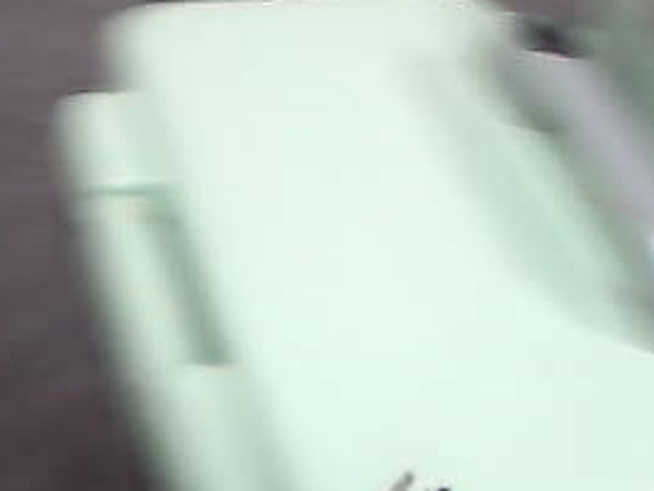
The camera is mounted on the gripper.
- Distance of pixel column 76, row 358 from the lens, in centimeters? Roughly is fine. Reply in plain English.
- In this image, the depth of pixel column 76, row 358 is roughly 43cm.
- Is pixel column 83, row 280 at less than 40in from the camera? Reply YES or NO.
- YES
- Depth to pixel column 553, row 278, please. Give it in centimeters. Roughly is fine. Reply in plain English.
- The camera is separated from pixel column 553, row 278 by 36cm.
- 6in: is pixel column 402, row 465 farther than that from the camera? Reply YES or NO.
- YES
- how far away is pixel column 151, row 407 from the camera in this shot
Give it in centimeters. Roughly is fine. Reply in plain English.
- The estimated depth of pixel column 151, row 407 from the camera is 34cm.
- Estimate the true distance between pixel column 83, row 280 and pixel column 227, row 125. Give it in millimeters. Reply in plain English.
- From pixel column 83, row 280 to pixel column 227, row 125 it is 102mm.
